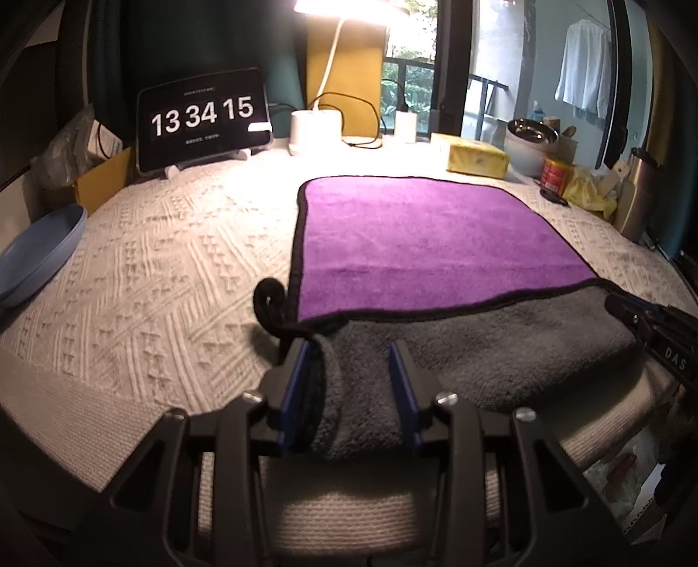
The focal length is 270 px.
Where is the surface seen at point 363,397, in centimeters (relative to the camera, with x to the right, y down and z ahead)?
(0.7, 4.5, 9.6)

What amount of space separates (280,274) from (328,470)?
12.6 cm

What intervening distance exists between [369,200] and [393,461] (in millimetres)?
233

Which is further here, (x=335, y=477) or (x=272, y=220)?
(x=272, y=220)

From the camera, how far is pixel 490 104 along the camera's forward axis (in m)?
1.745

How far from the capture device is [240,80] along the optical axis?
362mm

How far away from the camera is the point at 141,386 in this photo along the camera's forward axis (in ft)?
0.338

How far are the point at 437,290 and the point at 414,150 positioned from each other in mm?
373

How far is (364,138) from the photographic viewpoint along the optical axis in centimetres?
48.4

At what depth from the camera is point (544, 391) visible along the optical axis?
9.1cm

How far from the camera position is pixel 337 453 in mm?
81

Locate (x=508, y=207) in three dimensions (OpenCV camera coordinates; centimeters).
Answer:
(20.2, -9.3, 28.1)

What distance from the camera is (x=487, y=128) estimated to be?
1833 millimetres

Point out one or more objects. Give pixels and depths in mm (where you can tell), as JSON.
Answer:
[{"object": "grey band", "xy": [480, 344]}, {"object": "blue plate", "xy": [34, 257]}, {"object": "clock tablet", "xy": [201, 117], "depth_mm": 352}]

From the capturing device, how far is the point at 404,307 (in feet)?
0.498

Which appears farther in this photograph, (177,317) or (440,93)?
(440,93)

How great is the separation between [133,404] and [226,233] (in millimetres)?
161

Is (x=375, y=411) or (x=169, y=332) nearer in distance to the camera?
(x=375, y=411)
